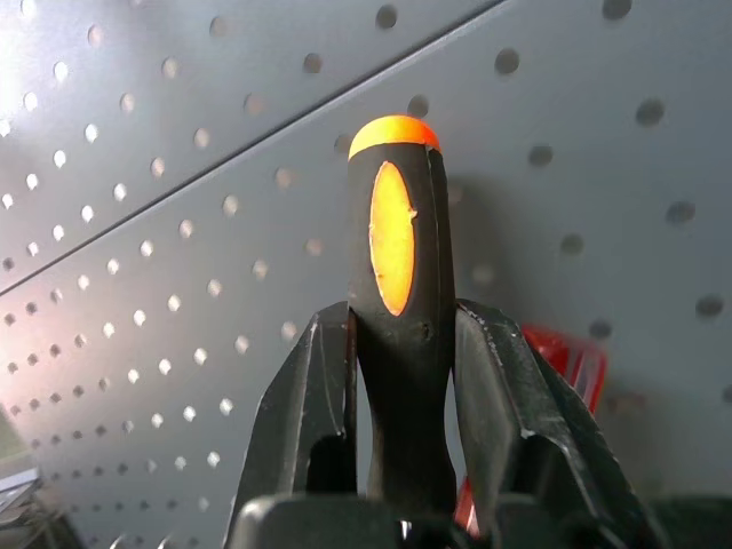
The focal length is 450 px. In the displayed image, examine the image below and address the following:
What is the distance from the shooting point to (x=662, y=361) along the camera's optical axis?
0.115m

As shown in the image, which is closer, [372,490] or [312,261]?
[372,490]

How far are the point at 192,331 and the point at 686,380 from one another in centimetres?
16.7

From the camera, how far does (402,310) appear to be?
88 millimetres

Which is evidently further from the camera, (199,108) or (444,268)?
(199,108)

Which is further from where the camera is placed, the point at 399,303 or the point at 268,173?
the point at 268,173

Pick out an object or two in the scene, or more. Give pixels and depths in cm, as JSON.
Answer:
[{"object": "screwdriver", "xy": [397, 287], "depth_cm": 8.8}]

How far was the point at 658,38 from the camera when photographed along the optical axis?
3.76 inches

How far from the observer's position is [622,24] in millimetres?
97

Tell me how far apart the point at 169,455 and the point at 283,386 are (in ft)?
0.581

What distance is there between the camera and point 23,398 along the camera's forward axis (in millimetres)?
252

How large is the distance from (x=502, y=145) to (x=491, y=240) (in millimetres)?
25

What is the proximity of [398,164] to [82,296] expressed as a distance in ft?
0.587

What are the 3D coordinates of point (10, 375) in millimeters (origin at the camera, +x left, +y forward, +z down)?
(199, 249, 56)

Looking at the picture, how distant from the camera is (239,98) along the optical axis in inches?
5.53

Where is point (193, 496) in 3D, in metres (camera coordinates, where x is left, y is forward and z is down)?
(0.083, 0.217, 0.108)

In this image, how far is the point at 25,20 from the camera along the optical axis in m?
0.164

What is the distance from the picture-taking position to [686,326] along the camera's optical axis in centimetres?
11.0
